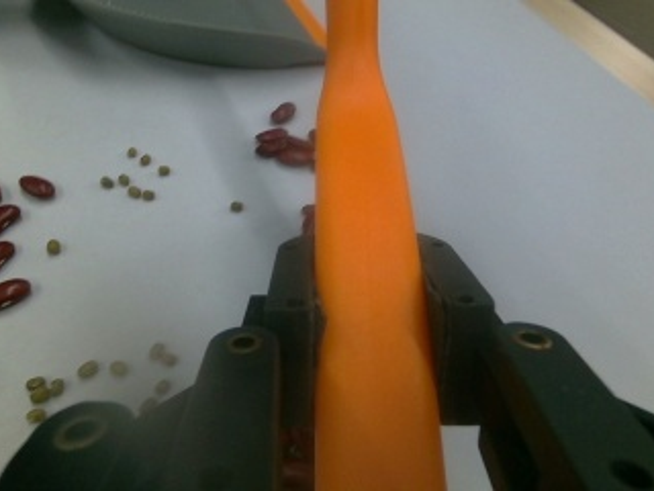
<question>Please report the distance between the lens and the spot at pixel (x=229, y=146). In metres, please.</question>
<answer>Estimated at 0.206 meters.</answer>
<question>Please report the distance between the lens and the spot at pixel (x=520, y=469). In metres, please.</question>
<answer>Estimated at 0.062 meters.</answer>
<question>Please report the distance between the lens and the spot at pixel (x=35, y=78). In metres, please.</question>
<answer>Estimated at 0.213 meters.</answer>
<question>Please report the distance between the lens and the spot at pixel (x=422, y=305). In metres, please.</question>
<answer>Estimated at 0.082 meters.</answer>
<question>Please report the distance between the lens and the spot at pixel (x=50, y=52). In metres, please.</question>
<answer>Estimated at 0.225 meters.</answer>
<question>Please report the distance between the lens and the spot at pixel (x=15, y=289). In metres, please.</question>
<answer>Estimated at 0.146 meters.</answer>
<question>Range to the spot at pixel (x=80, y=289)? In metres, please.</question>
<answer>Looks like 0.154 meters.</answer>
